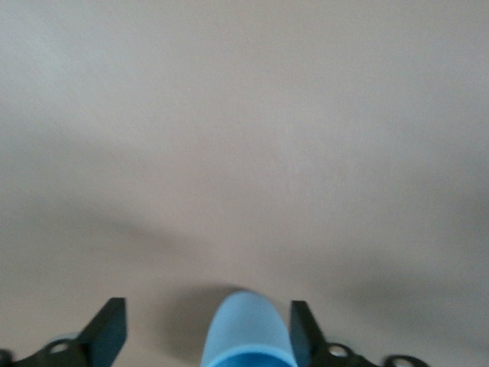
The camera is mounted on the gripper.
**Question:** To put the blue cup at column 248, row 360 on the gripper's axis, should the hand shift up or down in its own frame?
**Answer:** Down

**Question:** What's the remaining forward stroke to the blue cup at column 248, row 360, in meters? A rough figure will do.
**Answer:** 0.09m

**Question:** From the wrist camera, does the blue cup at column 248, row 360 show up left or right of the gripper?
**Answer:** Right

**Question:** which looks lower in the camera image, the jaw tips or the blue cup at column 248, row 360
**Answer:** The blue cup at column 248, row 360

